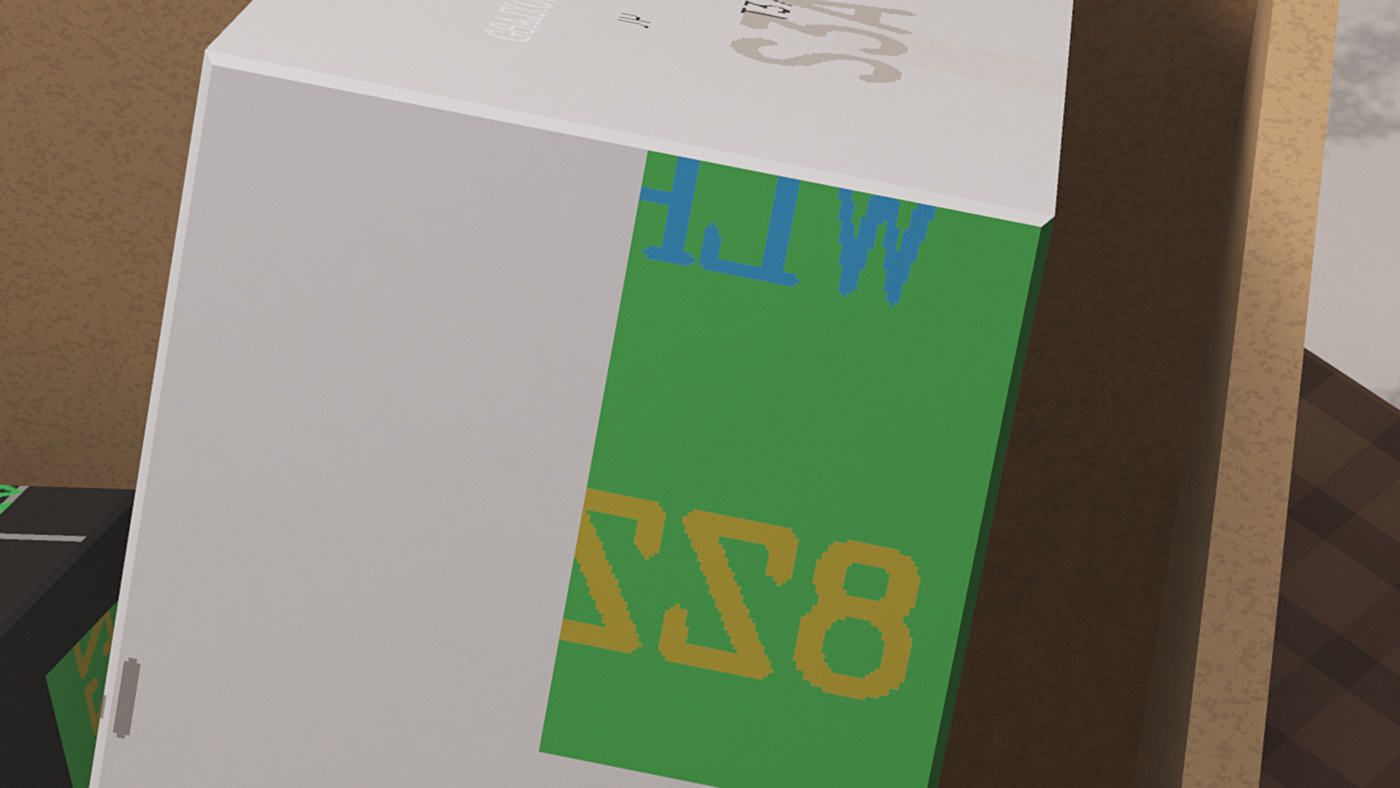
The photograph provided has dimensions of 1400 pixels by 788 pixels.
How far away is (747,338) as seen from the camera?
1.226 feet

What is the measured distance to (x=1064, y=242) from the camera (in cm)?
57.8

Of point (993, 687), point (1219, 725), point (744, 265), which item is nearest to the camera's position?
point (744, 265)

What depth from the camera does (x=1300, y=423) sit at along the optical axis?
746 mm

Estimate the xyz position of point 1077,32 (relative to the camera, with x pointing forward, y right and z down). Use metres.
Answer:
(0.556, 0.041, -0.039)

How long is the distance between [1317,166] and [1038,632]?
0.567ft

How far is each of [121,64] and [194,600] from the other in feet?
0.68

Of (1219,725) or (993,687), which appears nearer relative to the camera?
(1219,725)

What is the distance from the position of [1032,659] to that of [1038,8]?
7.58 inches

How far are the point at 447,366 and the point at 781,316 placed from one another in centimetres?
2.5

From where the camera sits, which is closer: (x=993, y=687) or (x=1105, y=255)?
(x=1105, y=255)

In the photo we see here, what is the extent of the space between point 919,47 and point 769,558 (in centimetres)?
6.2

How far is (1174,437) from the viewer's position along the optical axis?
59.8cm

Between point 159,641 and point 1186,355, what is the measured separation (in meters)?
0.23

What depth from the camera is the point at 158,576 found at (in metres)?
0.38

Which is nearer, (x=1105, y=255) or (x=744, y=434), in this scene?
(x=744, y=434)

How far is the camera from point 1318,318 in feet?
2.50

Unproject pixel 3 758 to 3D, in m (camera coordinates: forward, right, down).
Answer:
(0.575, -0.079, 0.041)

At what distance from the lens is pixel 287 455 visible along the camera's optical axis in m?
0.38

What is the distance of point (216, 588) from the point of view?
1.254 ft

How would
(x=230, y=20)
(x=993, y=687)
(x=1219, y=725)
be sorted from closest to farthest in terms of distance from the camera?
(x=1219, y=725) < (x=230, y=20) < (x=993, y=687)

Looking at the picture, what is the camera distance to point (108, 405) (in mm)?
622

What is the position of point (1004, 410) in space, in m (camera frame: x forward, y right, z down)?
(0.373, 0.022, 0.001)
